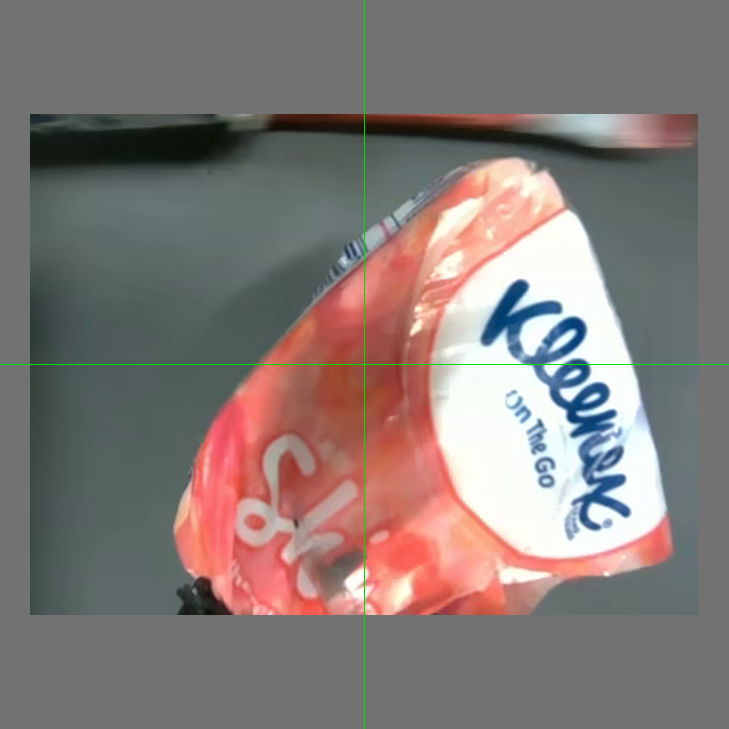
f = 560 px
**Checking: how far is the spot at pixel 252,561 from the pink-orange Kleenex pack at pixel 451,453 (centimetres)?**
2.8cm

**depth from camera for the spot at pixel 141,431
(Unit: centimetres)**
12.6cm

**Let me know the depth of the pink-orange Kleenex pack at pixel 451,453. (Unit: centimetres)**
6.8cm

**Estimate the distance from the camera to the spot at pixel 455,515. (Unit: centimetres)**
6.9cm

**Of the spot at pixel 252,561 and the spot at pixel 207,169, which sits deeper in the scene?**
the spot at pixel 207,169

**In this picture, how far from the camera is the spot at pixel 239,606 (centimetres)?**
6.7cm

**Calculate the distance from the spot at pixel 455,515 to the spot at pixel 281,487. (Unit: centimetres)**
2.2cm

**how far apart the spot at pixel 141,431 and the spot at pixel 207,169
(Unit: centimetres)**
6.1cm

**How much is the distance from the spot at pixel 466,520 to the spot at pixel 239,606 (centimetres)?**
3.0cm

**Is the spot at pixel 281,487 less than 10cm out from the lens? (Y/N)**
Y

